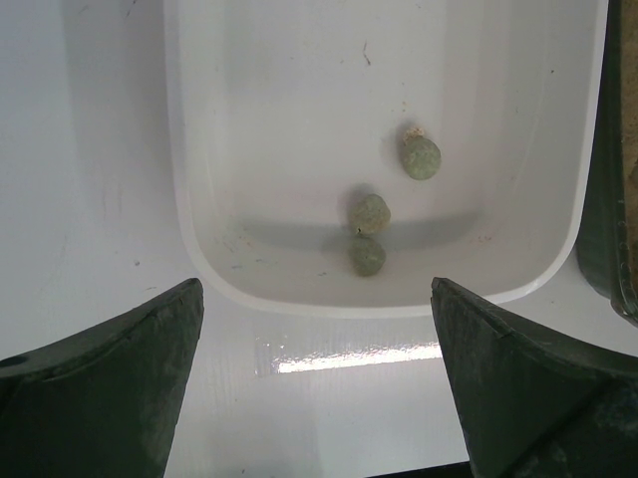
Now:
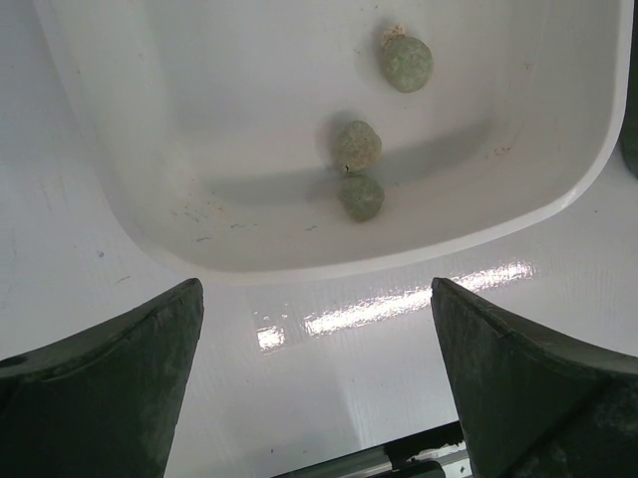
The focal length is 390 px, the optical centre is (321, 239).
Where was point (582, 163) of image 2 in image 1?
[545, 262]
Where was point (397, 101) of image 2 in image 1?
[408, 184]
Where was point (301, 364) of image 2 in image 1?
[286, 393]
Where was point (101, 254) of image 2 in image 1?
[137, 263]
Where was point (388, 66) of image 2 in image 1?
[406, 157]
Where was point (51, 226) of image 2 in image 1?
[101, 231]
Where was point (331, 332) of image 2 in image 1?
[318, 367]
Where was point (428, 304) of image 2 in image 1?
[404, 357]
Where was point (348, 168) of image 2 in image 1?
[360, 231]
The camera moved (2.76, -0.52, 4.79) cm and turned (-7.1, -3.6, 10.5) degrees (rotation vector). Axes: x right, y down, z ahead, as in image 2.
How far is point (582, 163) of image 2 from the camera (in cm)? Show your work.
In image 1: (545, 262)
Lens distortion: small
Corrected for the turn = (545, 262) rotated by (7.1, 3.6, -10.5) degrees = (576, 168)
Disparity in x = 576 - 582 = -6 px, too small to triangulate
Depth ~ 21.9 cm
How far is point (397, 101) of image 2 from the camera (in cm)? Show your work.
In image 1: (408, 184)
Lens distortion: small
Corrected for the turn = (408, 184) rotated by (7.1, 3.6, -10.5) degrees = (420, 114)
Disparity in x = 420 - 397 = 23 px
Pixels from centre = 420 - 321 = 99 px
Depth = (focal length * move right - pixels from centre * move ahead) / disparity = (390 * 2.76 - 99 * 4.79) / 23 = (1076.4 - 474.21) / 23 = 602.19 / 23 = 26.2 cm
